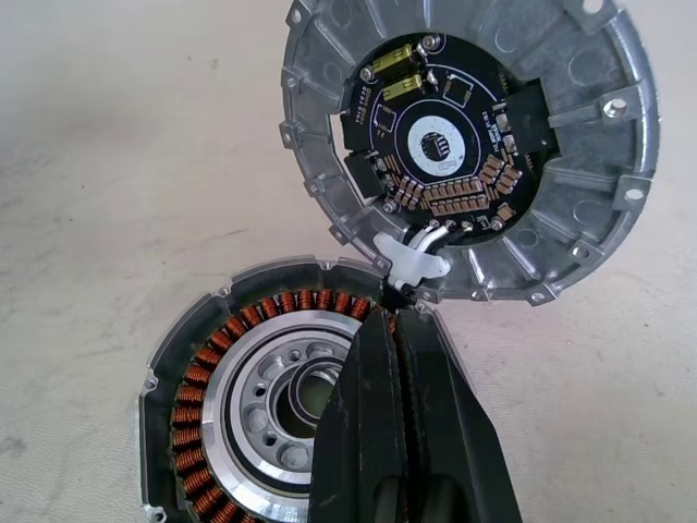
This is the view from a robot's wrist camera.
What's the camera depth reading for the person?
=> I can't find the person in this picture.
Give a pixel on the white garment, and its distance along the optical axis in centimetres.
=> I don't see any white garment in this image.
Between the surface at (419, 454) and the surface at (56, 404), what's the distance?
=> 13.3 cm
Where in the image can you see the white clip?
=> (413, 258)
